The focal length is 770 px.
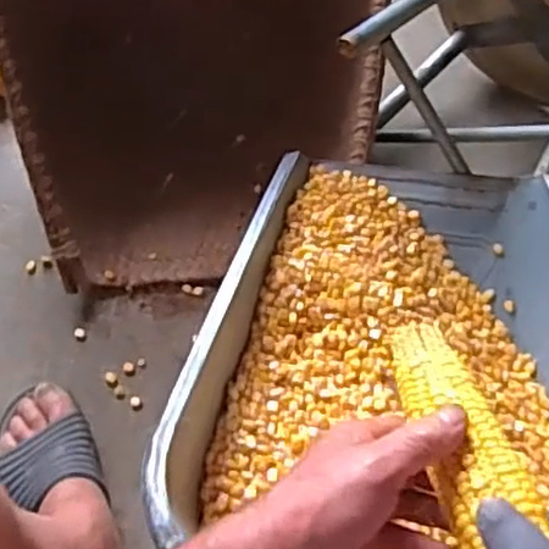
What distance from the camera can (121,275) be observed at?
911 millimetres

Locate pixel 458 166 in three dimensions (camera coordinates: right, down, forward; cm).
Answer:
(20.2, -12.3, 85.6)

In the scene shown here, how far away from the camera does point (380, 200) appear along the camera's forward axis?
2.840 ft

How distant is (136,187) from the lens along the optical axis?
0.964 meters

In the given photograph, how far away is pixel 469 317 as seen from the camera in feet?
2.728

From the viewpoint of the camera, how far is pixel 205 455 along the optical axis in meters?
0.701

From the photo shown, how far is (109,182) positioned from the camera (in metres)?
0.953

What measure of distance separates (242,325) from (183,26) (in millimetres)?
422

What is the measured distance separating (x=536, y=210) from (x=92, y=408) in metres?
0.518

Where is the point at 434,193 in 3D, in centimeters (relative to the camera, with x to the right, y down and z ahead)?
(17.8, -9.4, 86.6)

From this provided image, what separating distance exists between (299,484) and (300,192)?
489mm

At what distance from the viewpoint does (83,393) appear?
0.864m

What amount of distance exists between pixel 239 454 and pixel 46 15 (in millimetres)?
550

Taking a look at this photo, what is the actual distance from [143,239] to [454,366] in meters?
0.540

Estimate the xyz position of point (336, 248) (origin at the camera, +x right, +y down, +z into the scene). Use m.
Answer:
(0.064, -0.032, 0.830)

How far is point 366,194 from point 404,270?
96 millimetres

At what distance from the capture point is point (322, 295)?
802 mm

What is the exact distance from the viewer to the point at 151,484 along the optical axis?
1.968 ft
